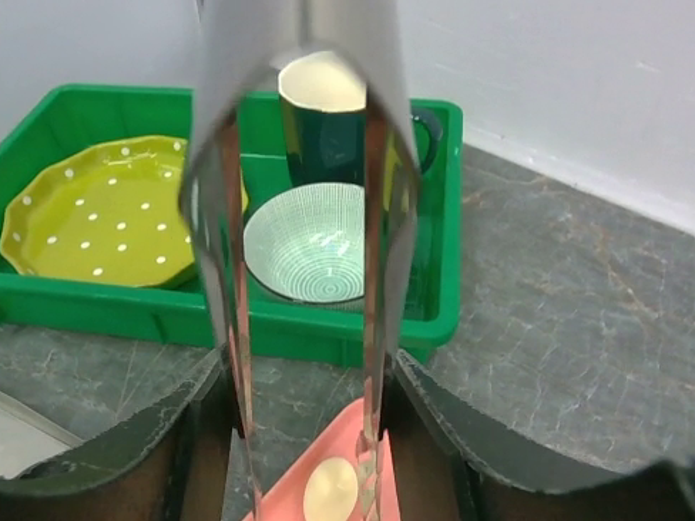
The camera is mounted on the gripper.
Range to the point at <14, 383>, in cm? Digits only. 35.5
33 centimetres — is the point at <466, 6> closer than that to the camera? no
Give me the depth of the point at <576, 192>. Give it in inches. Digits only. 19.1
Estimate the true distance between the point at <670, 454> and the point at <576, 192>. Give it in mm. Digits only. 236
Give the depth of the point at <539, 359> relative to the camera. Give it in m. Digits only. 0.367
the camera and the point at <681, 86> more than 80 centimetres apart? no
